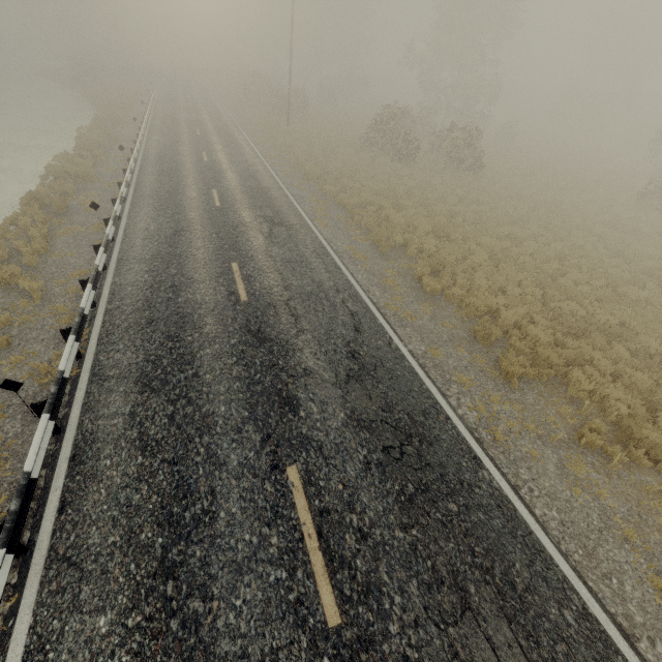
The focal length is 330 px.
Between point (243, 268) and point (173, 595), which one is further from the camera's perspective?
point (243, 268)

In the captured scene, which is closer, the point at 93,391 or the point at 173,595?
the point at 173,595

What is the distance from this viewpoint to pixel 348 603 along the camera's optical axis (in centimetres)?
443

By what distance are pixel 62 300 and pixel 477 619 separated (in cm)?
1146

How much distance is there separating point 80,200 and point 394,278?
13.6 m

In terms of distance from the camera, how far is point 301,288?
404 inches

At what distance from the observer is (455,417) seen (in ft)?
23.4

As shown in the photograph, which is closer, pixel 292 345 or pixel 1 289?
pixel 292 345

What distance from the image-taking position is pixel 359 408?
22.8 feet

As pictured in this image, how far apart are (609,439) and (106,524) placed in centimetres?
982

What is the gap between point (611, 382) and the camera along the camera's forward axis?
9000mm

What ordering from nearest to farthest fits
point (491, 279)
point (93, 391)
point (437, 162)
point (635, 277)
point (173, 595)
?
point (173, 595) → point (93, 391) → point (491, 279) → point (635, 277) → point (437, 162)

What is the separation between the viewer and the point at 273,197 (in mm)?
16375

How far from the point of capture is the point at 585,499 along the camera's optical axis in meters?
6.18

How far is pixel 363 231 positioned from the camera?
1477cm

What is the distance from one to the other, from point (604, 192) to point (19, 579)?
33.4 meters

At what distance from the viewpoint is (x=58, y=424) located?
20.5 feet

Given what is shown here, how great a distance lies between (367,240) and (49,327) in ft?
36.0

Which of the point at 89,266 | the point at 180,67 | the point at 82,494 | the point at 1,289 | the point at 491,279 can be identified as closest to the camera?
the point at 82,494

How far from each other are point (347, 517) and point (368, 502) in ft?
1.48
